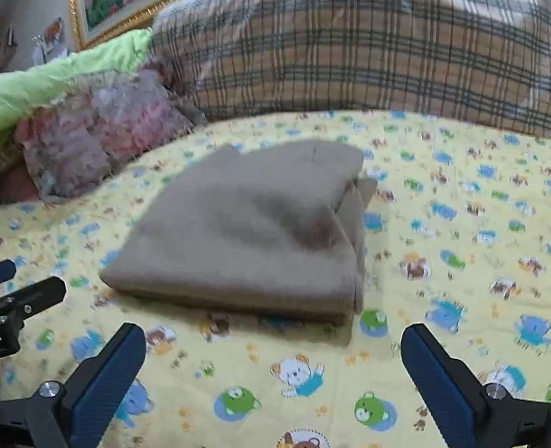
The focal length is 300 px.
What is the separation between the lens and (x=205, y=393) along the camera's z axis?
0.174m

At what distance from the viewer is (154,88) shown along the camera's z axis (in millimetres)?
672

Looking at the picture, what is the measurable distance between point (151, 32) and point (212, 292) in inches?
31.23

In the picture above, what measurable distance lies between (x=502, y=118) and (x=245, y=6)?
580mm

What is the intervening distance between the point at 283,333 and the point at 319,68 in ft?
1.727

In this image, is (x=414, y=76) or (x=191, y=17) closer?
(x=414, y=76)

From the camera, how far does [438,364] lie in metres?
0.078

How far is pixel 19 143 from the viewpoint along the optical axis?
0.434 metres

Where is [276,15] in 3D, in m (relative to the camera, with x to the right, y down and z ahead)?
(0.003, -0.436, 0.525)

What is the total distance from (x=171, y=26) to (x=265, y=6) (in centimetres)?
26.9

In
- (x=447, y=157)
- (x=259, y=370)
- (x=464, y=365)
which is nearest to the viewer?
(x=464, y=365)

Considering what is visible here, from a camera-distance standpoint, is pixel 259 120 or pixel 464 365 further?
pixel 259 120

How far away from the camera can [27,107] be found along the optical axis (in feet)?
1.472

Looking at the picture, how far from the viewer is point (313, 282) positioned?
21.2cm

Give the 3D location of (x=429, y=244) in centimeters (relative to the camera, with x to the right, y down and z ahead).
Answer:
(16.0, 2.0, 28.6)

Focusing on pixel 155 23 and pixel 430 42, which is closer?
pixel 430 42

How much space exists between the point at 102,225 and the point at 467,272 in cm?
48.1

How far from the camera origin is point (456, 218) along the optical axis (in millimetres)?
318

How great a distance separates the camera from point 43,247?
375 mm

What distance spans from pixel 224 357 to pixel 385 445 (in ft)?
0.414

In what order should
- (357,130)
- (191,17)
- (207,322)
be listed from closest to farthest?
(207,322) → (357,130) → (191,17)

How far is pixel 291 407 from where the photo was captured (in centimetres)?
16.2

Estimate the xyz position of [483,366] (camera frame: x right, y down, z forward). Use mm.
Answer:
(145, 97, 157)
